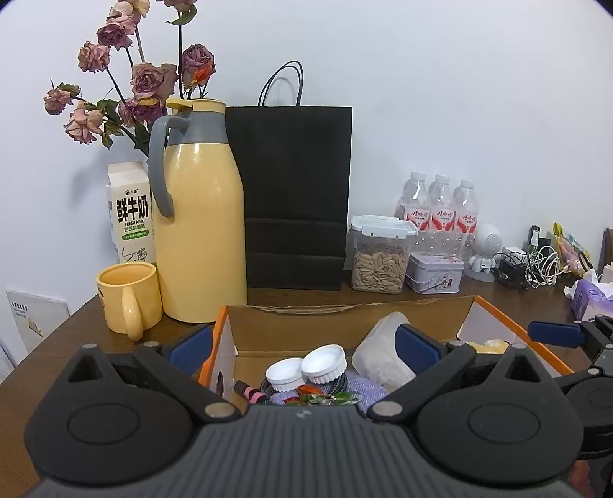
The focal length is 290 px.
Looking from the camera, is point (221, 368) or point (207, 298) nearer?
point (221, 368)

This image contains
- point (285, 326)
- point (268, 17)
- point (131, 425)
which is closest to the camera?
point (131, 425)

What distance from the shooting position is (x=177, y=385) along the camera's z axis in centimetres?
6.8

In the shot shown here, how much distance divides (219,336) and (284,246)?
0.275 metres

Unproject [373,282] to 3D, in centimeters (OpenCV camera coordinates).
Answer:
(12.5, 4.9, 51.0)

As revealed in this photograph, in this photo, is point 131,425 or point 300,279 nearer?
point 131,425

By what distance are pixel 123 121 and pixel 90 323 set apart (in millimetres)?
364

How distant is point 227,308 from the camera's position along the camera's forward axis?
0.986ft

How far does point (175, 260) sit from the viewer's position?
0.357 metres

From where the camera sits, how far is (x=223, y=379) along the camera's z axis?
9.42 inches

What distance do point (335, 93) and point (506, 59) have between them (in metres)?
0.501

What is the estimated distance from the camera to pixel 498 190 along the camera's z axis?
59.0 centimetres

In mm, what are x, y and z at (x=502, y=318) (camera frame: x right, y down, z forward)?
(240, 77, 282)

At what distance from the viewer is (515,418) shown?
0.045 m

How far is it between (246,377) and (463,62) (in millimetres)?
770

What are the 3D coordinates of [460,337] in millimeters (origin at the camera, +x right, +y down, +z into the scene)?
(220, 116, 350)

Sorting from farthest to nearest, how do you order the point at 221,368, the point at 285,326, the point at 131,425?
the point at 285,326 > the point at 221,368 > the point at 131,425

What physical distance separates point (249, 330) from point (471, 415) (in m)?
0.285

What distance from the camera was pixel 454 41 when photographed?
0.471m

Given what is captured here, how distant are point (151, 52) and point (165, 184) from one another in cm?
45.0

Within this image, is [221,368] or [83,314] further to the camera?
[83,314]

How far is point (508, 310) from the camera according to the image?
0.441 meters

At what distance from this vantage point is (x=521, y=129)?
0.536 metres
